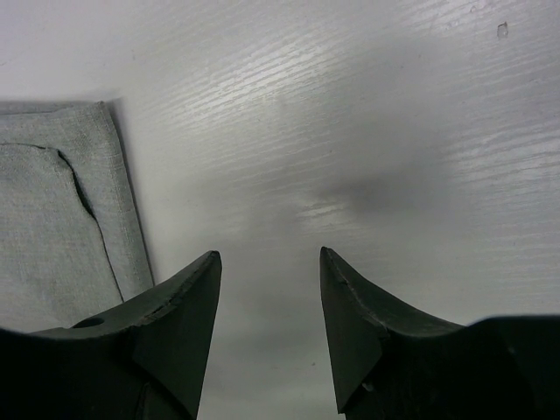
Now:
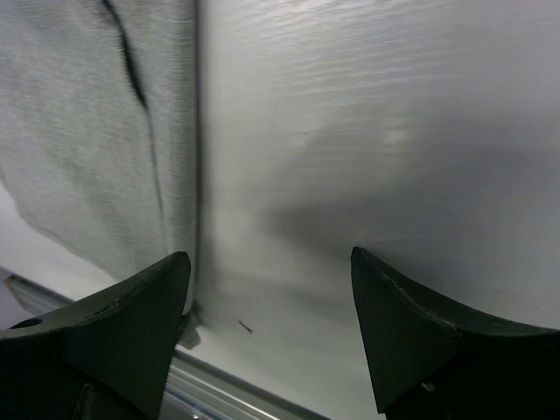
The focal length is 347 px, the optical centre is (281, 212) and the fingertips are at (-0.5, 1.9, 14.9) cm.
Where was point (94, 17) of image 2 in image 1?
[53, 165]
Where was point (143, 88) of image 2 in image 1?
[91, 204]
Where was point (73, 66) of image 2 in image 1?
[34, 200]
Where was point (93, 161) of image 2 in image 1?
[53, 271]
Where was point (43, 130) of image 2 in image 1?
[7, 256]
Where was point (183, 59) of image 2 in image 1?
[119, 178]
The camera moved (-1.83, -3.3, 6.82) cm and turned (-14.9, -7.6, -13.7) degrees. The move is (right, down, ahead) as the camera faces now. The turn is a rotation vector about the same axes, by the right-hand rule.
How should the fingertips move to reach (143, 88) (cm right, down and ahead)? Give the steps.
Same point in image 1: (91, 204)
Lens distortion: small
With the camera's turn undone = (91, 204) rotated by (14.9, 7.6, 13.7) degrees = (156, 75)
Parallax in x = 156 - 143 = 13 px
Pixels from centre = 156 - 281 = -125 px
Depth = (focal length * move right - pixels from centre * move ahead) / parallax = (347 * (-1.83) - (-125) * 6.82) / 13 = (-635.01 - (-852.5)) / 13 = 217.49 / 13 = 16.7 cm
Right of the camera = (x - centre x) * depth / focal length = (143 - 281) * 16.7 / 347 = -6.6 cm
Down from the camera = (y - centre y) * depth / focal length = (88 - 212) * 16.7 / 347 = -6.0 cm
From the fingertips = (right, down, depth) - fingertips = (-6.6, -6.0, 16.7) - (-0.5, 1.9, 14.9) = (-6.1, -7.9, 1.8) cm
Is that point where the fingertips would close? no
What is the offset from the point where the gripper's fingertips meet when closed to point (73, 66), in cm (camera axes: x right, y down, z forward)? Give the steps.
Same point in image 1: (34, 200)
Lens distortion: small
With the camera's turn undone = (34, 200) rotated by (14.9, 7.6, 13.7) degrees = (105, 59)
Parallax in x = 105 - 73 = 32 px
Pixels from centre = 105 - 281 = -176 px
Depth = (focal length * move right - pixels from centre * move ahead) / parallax = (347 * (-1.83) - (-176) * 6.82) / 32 = (-635.01 - (-1200.32)) / 32 = 565.31 / 32 = 17.7 cm
Right of the camera: about -10.8 cm
Down from the camera: about -7.6 cm
From the fingertips = (right, down, depth) - fingertips = (-10.8, -7.6, 17.7) - (-0.5, 1.9, 14.9) = (-10.3, -9.5, 2.8) cm
Is that point where the fingertips would close? no
